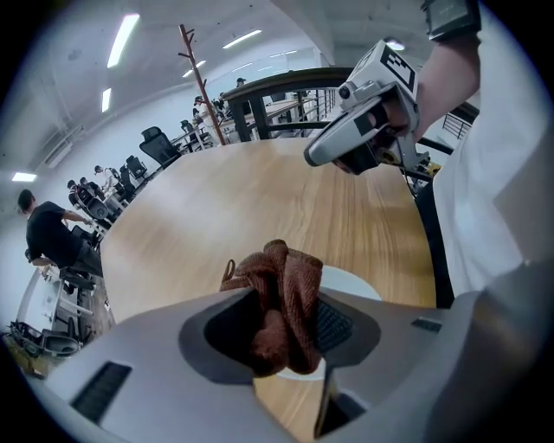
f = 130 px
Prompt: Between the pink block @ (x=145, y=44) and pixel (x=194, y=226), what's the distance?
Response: This image doesn't seem to have a pink block in it.

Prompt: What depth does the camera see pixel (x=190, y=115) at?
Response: 290.6 cm

